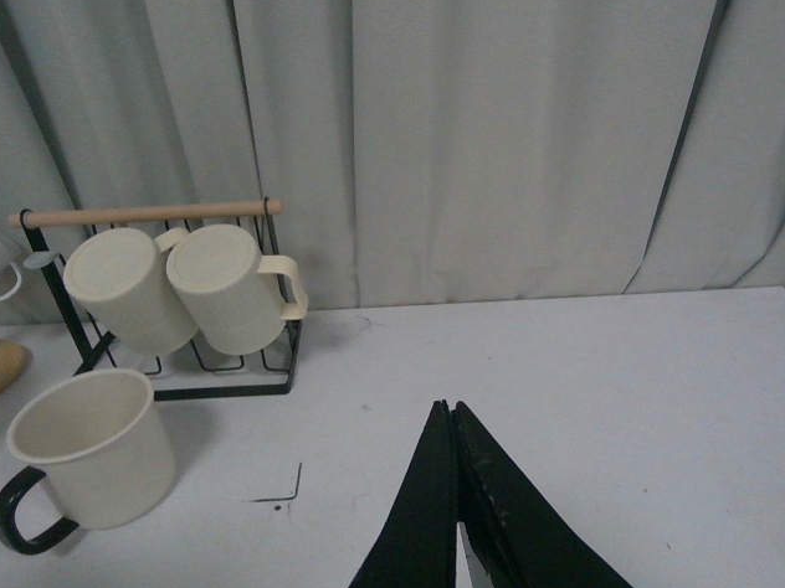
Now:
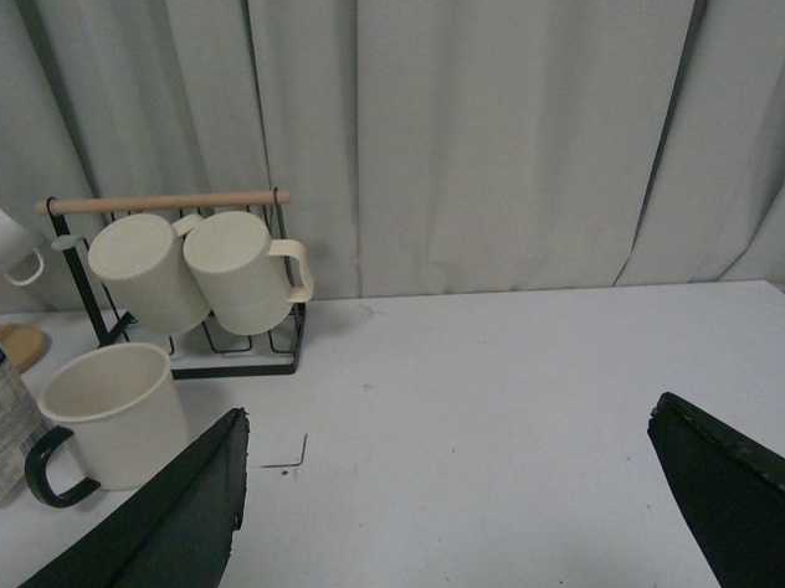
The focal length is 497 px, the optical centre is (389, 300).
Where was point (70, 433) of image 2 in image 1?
[42, 474]
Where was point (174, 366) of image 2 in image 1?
[161, 388]
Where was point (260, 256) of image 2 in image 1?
[249, 274]
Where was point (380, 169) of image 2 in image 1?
[378, 175]
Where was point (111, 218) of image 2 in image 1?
[92, 230]
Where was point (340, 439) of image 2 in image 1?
[337, 469]
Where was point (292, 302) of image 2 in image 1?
[285, 319]
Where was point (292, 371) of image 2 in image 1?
[286, 391]
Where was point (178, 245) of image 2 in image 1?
[160, 261]
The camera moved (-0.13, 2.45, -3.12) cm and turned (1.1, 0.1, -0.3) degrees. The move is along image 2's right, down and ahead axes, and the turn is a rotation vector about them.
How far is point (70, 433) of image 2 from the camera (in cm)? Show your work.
Match in image 1: (42, 474)
Lens distortion: small
With the camera's turn undone = (42, 474) rotated by (-1.1, -0.1, 0.3) degrees = (37, 483)
Shift in y = 483 - 433 = 50 px
Pixels from centre = 483 - 300 = 183 px
Depth = (focal length * move down - pixels from centre * move ahead) / shift = (497 * 2.45 - 183 * (-3.12)) / 50 = (1217.65 - (-570.96)) / 50 = 1788.61 / 50 = 35.8 cm
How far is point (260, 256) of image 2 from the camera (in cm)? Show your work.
Match in image 1: (249, 274)
Lens distortion: small
With the camera's turn undone = (249, 274) rotated by (-1.1, -0.1, 0.3) degrees = (248, 283)
Shift in y = 283 - 256 = 27 px
Pixels from centre = 283 - 300 = -17 px
Depth = (focal length * move down - pixels from centre * move ahead) / shift = (497 * 2.45 - (-17) * (-3.12)) / 27 = (1217.65 - 53.04) / 27 = 1164.61 / 27 = 43.1 cm
